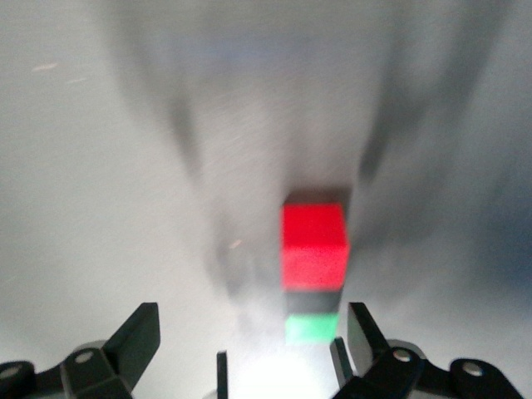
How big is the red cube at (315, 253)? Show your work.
Real size ≈ 5.0 cm
Edge pixels: (315, 204), (315, 290)
Apparent size = 290 − 204 = 86 px
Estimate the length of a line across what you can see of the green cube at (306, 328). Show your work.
Real size ≈ 4.3 cm
Edge pixels: (285, 328), (336, 328)
Apparent size = 336 − 285 = 51 px
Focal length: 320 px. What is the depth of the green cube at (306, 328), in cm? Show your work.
Depth = focal length × real size ÷ apparent size = 320 × 4.3 ÷ 51 = 27.0 cm
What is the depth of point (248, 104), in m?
0.153
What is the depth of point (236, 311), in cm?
26.7
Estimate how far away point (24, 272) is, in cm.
22.6
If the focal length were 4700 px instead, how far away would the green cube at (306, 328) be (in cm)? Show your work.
Depth = focal length × real size ÷ apparent size = 4700 × 4.3 ÷ 51 = 396.3 cm
